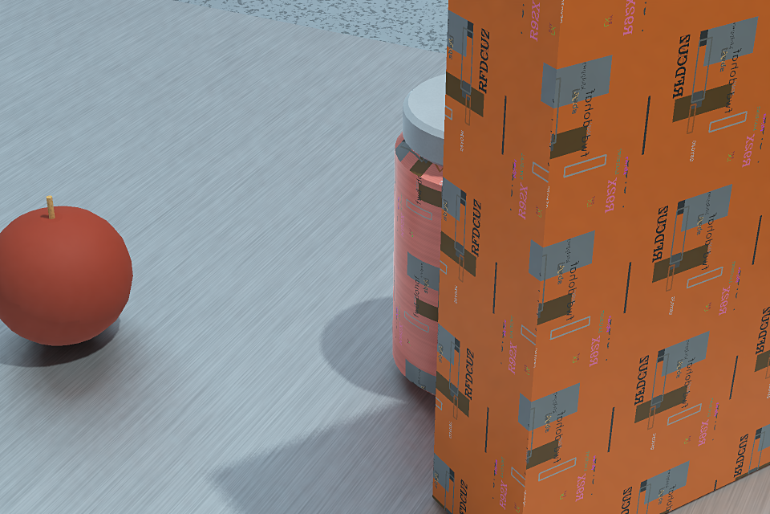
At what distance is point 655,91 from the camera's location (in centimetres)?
41.5

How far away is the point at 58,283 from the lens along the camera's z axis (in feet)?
1.902

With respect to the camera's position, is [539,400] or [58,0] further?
[58,0]

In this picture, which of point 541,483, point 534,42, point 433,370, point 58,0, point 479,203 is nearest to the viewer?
point 534,42

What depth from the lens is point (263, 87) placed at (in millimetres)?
854

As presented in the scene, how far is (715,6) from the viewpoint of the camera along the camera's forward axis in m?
0.412

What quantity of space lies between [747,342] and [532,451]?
98mm

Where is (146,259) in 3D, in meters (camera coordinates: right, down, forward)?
(-0.117, 0.001, 0.678)

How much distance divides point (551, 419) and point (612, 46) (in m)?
0.130

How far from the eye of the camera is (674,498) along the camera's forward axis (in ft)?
1.708

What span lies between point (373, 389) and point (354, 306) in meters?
0.065

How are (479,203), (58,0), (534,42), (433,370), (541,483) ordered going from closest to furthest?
(534,42)
(479,203)
(541,483)
(433,370)
(58,0)

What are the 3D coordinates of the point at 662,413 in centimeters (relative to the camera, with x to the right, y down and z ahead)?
(9.8, 5.5, 49.1)

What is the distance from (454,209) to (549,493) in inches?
4.12

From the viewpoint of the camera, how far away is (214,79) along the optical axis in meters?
0.865

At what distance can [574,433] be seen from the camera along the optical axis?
18.45 inches

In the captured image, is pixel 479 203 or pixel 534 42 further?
pixel 479 203

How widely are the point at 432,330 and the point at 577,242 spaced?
145 mm

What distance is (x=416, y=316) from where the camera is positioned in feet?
1.852

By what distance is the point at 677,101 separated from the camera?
0.422 metres

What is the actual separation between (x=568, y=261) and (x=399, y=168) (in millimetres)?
133

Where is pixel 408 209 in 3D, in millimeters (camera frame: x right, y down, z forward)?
(9, -19, 544)

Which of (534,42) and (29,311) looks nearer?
(534,42)
